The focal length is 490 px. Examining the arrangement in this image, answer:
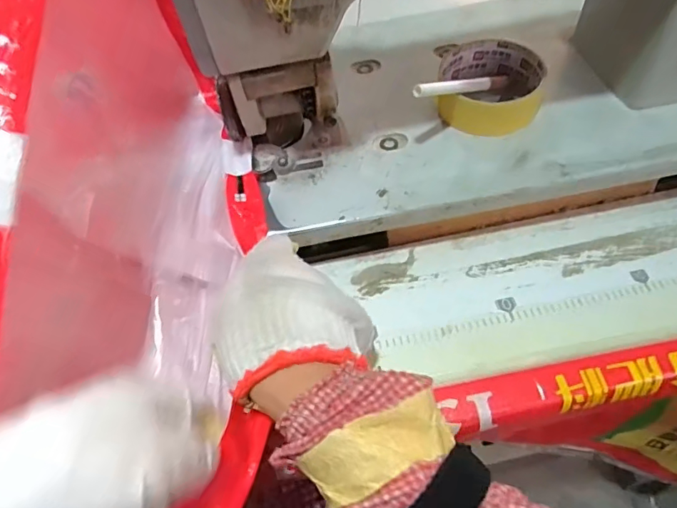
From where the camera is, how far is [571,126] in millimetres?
377

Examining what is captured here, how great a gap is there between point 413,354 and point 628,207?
0.711 feet

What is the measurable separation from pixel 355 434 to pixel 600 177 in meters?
0.26

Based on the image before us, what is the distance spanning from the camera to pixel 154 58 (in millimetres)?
387

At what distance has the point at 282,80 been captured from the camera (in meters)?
0.33

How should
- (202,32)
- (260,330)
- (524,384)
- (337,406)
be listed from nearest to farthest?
(337,406)
(260,330)
(202,32)
(524,384)

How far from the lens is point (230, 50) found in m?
0.30

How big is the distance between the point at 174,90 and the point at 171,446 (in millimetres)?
313

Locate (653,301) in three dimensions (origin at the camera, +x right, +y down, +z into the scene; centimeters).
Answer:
(22.1, 3.3, 34.5)

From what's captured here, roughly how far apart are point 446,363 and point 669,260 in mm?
188

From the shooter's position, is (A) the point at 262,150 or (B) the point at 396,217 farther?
(A) the point at 262,150

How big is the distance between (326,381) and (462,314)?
0.16 metres

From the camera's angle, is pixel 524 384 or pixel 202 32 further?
pixel 524 384

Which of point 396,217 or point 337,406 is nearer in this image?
point 337,406

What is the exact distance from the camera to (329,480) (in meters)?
0.21

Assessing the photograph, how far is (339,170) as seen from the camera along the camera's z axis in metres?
0.37

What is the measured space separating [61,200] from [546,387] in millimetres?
335

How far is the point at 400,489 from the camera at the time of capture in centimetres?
19.9

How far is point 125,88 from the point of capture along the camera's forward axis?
38.6 cm

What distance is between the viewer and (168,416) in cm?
19.7

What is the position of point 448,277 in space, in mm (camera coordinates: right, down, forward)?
(83, 18, 372)

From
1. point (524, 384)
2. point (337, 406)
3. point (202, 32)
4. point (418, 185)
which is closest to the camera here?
point (337, 406)

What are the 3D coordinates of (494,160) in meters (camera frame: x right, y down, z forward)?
(0.115, -0.069, 0.365)
